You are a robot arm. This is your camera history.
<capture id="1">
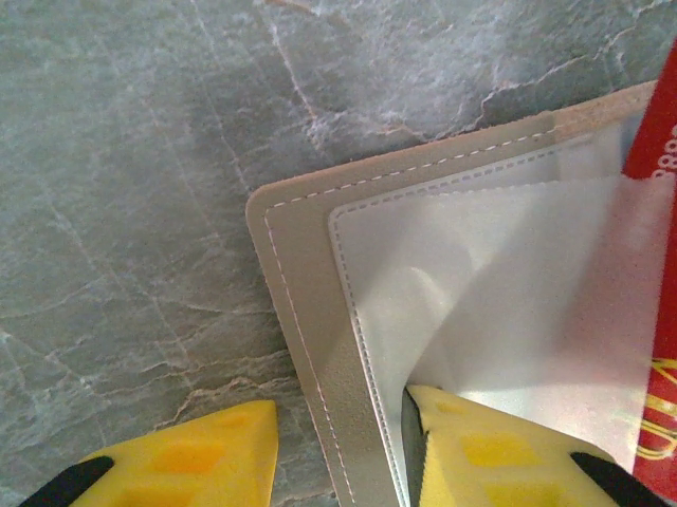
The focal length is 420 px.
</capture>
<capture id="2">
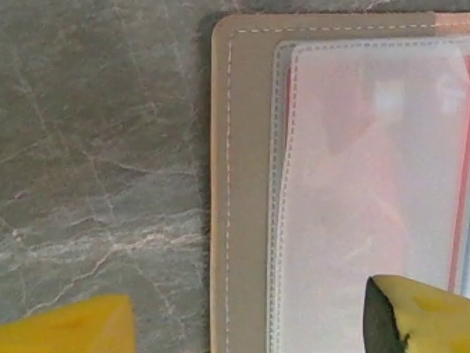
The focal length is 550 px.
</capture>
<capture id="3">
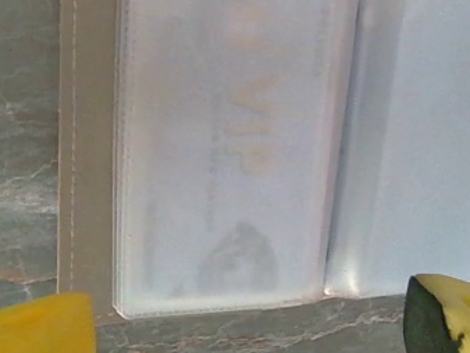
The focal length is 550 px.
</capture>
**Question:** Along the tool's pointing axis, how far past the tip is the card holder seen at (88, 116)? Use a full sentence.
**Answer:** The gripper's remaining advance to be level with the card holder seen at (88, 116) is 5.7 centimeters.

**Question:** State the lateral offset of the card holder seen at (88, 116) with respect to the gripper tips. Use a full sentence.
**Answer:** Taken left-right from the claw, the card holder seen at (88, 116) is located 4.2 centimeters to the left.

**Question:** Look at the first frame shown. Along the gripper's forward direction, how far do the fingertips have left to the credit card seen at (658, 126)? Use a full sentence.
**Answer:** Only counting the approach direction, the credit card seen at (658, 126) is forward of the fingertip plane by 2.3 centimeters.

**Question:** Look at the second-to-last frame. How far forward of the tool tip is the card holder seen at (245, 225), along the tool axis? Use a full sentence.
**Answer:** Ignoring sideways offset, the card holder seen at (245, 225) is ahead of the fingertips along the gripper's axis by 3.8 centimeters.

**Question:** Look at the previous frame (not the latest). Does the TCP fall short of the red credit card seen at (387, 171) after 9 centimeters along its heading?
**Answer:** nope

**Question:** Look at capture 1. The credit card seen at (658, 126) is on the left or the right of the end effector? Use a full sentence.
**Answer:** The side of the gripper that the credit card seen at (658, 126) is on is the right.

